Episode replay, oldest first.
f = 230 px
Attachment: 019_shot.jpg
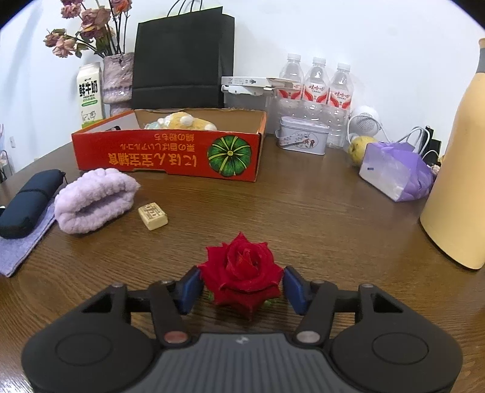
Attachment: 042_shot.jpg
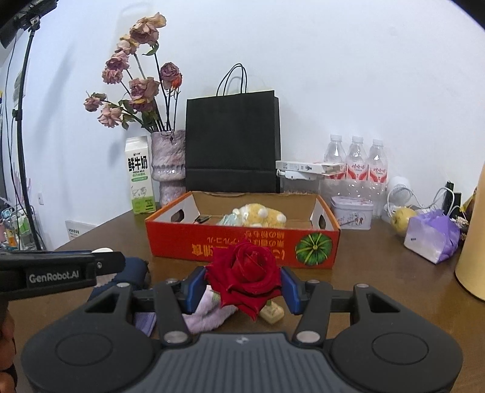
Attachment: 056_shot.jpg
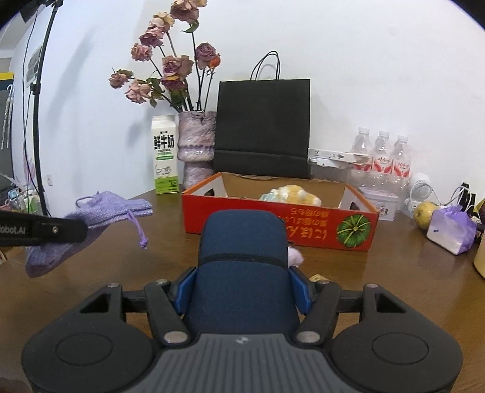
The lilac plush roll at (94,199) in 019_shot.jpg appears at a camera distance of 18.8cm.
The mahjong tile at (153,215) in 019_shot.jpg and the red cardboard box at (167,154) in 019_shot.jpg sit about 12.3cm from each other.
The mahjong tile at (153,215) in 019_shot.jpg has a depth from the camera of 21.1cm.
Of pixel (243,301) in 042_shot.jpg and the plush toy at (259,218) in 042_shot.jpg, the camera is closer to pixel (243,301) in 042_shot.jpg.
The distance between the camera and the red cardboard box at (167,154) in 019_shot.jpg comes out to 29.6cm.
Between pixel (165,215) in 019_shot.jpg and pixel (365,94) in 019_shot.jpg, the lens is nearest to pixel (165,215) in 019_shot.jpg.
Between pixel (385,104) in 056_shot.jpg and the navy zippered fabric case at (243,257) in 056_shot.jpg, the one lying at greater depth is pixel (385,104) in 056_shot.jpg.
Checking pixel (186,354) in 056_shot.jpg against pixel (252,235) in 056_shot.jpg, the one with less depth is pixel (186,354) in 056_shot.jpg.
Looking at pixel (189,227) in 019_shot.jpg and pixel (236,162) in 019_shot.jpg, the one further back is pixel (236,162) in 019_shot.jpg.
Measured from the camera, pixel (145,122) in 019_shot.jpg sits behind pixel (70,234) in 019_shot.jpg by 29.5cm.
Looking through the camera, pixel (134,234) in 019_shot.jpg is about 20.5cm away.
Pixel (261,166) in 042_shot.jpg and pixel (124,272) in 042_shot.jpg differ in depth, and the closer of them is pixel (124,272) in 042_shot.jpg.
